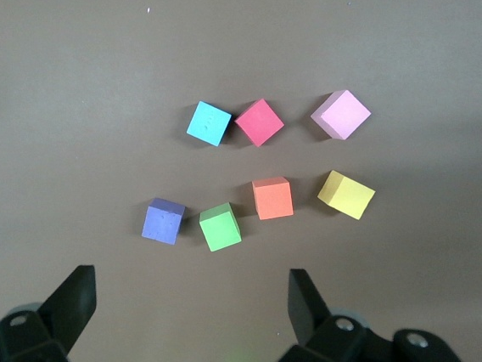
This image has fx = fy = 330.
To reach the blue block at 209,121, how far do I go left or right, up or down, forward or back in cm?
right by 0.3, up by 9.4, forward by 40.6
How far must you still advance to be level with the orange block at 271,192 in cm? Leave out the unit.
41.3
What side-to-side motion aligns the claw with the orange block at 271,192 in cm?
right by 11.3
